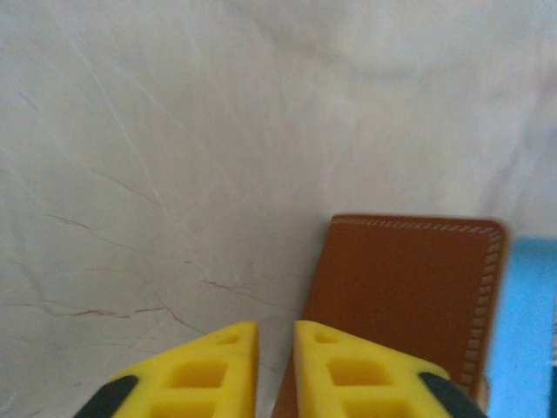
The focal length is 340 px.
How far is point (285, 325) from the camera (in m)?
0.151
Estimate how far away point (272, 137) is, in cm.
14.4
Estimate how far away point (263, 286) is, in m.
0.144
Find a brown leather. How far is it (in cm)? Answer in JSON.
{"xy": [406, 283], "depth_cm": 11.8}
